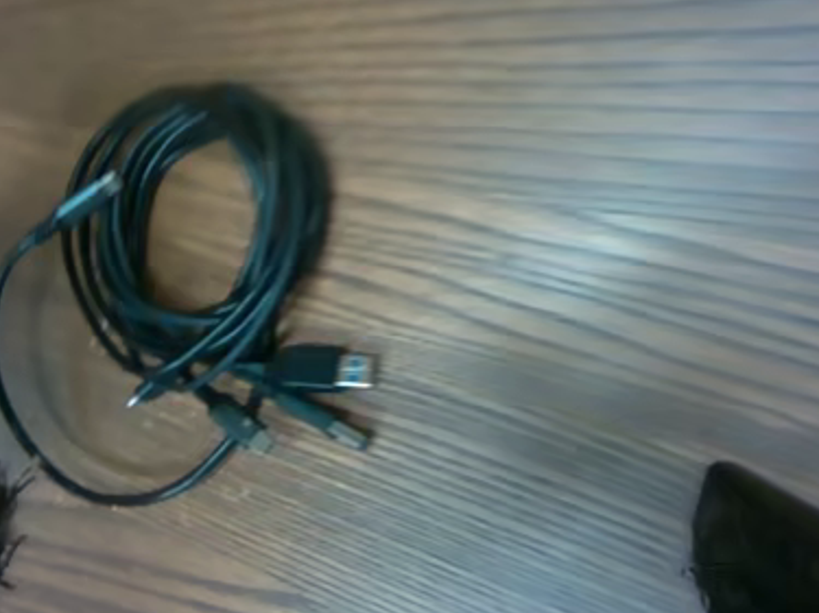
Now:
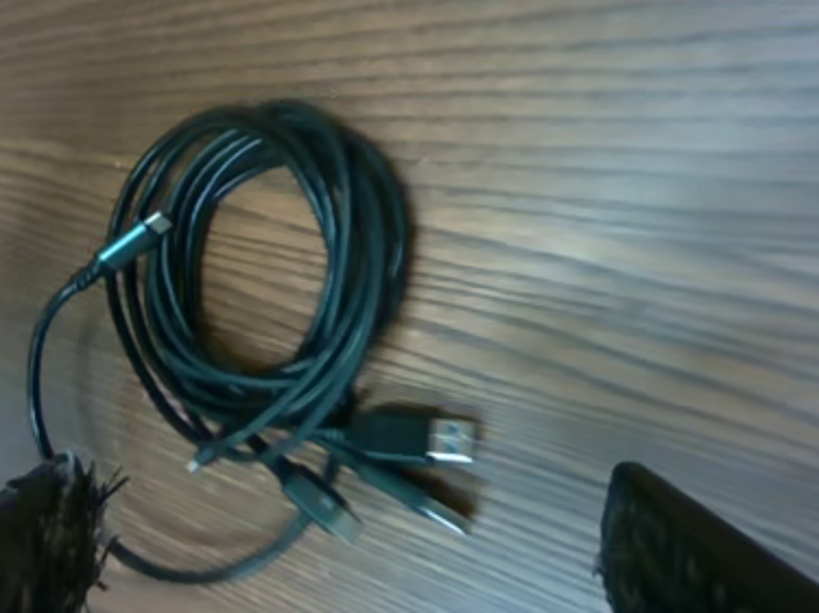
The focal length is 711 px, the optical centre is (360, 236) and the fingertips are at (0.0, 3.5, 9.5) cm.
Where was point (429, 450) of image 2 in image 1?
[336, 380]
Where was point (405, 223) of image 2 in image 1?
[324, 189]
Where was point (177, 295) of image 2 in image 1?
[125, 250]
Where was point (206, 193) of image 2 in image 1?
[154, 161]
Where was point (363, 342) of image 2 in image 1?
[281, 288]
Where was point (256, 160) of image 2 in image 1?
[199, 133]
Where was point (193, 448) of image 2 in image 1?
[131, 382]
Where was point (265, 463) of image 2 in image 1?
[194, 392]
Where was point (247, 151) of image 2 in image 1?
[191, 125]
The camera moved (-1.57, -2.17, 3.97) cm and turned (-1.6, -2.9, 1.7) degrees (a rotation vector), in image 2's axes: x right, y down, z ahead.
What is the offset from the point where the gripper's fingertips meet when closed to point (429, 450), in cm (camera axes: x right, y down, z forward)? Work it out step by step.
In image 1: (336, 380)
Lens distortion: small
With the camera's turn undone = (336, 380) rotated by (1.6, 2.9, -1.7) degrees = (376, 360)
Parallax in y = 360 − 450 = -90 px
Pixels from centre = 360 − 236 = 124 px
Depth = (focal length × move down − pixels from centre × move ahead) ÷ parallax = (711 × (-2.17) − 124 × 3.97) ÷ (-90) = (-1542.87 − 492.28) ÷ (-90) = -2035.15 ÷ (-90) = 22.6 cm
Right of the camera = (x − centre x) × depth ÷ focal length = (429 − 360) × 22.6 ÷ 711 = 2.2 cm
Down from the camera = (y − centre y) × depth ÷ focal length = (450 − 236) × 22.6 ÷ 711 = 6.8 cm
Offset = (right, down, depth) − fingertips = (2.2, 6.8, 22.6) − (0.0, 3.5, 9.5) = (2.2, 3.3, 13.1) cm
Would the fingertips close on that exact spot? no
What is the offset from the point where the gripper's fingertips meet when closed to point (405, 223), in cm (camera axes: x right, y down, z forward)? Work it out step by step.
In image 1: (324, 189)
Lens distortion: small
With the camera's turn undone = (324, 189) rotated by (1.6, 2.9, -1.7) degrees = (358, 170)
Parallax in y = 170 − 223 = -53 px
Pixels from centre = 170 − 236 = -66 px
Depth = (focal length × move down − pixels from centre × move ahead) ÷ parallax = (711 × (-2.17) − (-66) × 3.97) ÷ (-53) = (-1542.87 − (-262.02)) ÷ (-53) = -1280.85 ÷ (-53) = 24.2 cm
Right of the camera = (x − centre x) × depth ÷ focal length = (405 − 360) × 24.2 ÷ 711 = 1.5 cm
Down from the camera = (y − centre y) × depth ÷ focal length = (223 − 236) × 24.2 ÷ 711 = -0.4 cm
Offset = (right, down, depth) − fingertips = (1.5, -0.4, 24.2) − (0.0, 3.5, 9.5) = (1.5, -3.9, 14.7) cm
Would the fingertips close on that exact spot? no
